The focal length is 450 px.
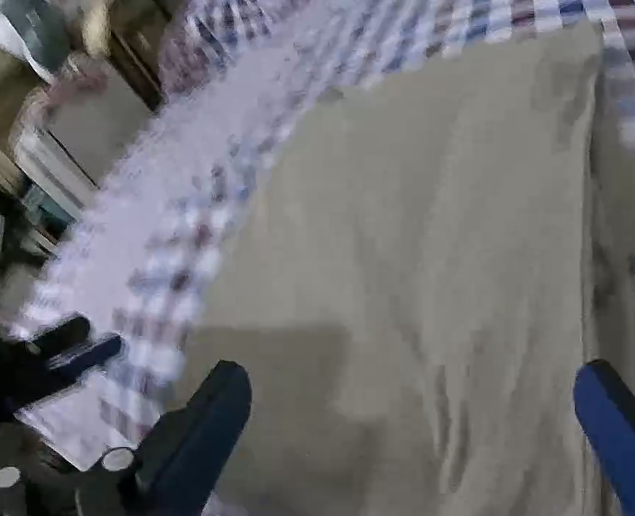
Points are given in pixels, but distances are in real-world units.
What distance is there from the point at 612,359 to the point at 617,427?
0.084 metres

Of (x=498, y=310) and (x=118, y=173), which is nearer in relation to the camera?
(x=498, y=310)

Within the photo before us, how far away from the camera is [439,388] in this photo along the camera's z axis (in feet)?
0.596

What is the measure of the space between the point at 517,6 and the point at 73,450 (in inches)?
27.34

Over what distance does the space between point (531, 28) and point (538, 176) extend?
236 millimetres

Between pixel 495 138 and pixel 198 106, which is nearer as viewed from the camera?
pixel 495 138

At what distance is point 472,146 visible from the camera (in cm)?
23.2

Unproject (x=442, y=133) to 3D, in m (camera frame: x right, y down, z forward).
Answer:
(0.073, -0.075, 0.256)

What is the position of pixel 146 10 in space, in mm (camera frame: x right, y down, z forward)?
(-680, -883, 1404)

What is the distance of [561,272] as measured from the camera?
16.3 cm

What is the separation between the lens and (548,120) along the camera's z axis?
20.5 cm

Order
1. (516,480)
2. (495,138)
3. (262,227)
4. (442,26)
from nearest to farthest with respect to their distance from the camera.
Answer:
(516,480), (495,138), (262,227), (442,26)

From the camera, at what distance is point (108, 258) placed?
0.571 metres

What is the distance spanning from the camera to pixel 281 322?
0.269 meters

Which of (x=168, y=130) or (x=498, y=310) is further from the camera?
(x=168, y=130)

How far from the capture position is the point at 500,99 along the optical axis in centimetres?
24.0

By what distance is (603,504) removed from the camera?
0.380 ft

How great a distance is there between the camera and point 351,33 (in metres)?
0.605

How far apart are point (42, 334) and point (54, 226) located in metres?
1.565

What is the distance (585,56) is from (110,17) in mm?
1591

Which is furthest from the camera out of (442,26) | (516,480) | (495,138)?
(442,26)

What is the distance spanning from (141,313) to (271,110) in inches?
12.66

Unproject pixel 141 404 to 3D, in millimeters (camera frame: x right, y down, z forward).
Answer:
(-157, 124, 354)
